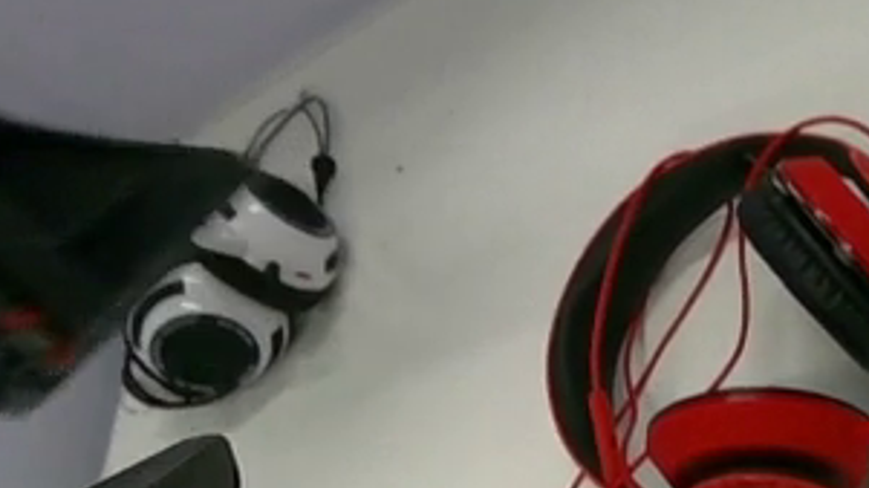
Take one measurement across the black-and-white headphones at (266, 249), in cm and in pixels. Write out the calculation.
Real span ~ 20.4 cm
Endpoints: (159, 406), (331, 156)
Span in pixels = sqrt((331 - 159)**2 + (406 - 156)**2) = 303 px
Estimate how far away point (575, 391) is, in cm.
50.8
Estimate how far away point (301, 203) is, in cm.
72.1
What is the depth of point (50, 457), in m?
0.88
